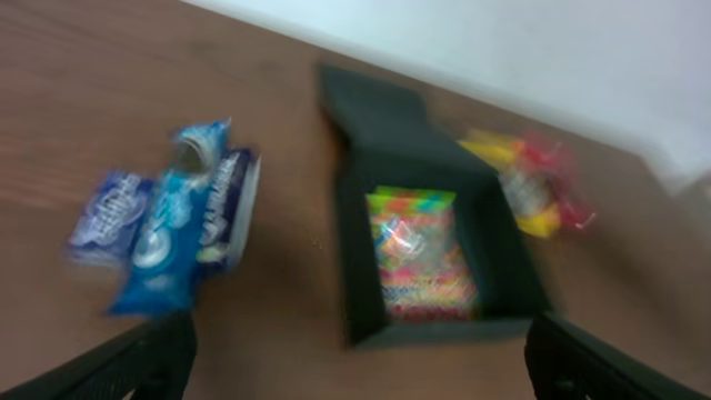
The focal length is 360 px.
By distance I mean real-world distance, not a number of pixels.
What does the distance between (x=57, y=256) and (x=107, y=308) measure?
0.183 ft

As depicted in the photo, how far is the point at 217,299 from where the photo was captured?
0.299 m

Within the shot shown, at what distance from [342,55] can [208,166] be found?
333 millimetres

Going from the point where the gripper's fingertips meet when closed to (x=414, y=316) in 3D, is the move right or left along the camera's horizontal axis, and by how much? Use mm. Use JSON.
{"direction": "right", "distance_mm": 54}

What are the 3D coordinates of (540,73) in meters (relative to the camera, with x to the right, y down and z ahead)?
(0.354, -0.245, 0.695)

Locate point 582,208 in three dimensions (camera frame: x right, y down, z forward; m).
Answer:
(0.382, 0.014, 0.610)

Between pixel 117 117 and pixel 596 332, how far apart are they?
0.611m

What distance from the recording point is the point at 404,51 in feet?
2.042

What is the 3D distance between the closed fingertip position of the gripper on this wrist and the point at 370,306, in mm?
212

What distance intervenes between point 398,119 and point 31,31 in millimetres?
400

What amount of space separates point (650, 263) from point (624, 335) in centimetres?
19.8

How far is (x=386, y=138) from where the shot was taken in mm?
375

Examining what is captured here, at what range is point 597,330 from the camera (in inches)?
18.36

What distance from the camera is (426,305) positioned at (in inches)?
13.67

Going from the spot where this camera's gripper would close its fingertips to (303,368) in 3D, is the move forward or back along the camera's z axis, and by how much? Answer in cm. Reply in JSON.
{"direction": "forward", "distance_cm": 20.3}

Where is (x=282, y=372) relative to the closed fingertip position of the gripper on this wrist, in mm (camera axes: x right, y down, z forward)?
(-60, 106, 195)

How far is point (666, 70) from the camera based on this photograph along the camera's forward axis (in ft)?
2.379

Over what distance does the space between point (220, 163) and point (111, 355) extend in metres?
0.288

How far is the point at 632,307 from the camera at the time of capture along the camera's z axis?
1.721 feet

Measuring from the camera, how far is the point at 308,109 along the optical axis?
46.4 centimetres

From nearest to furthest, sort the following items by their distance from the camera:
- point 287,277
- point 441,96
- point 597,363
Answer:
point 597,363 → point 287,277 → point 441,96

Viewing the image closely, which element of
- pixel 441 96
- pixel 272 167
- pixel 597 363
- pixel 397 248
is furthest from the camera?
pixel 441 96

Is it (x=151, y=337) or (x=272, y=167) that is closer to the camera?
(x=151, y=337)

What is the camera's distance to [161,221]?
273mm

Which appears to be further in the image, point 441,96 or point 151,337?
point 441,96

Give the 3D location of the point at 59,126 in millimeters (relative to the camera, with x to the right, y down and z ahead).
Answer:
(-269, -67, 321)

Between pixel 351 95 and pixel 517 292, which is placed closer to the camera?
pixel 517 292
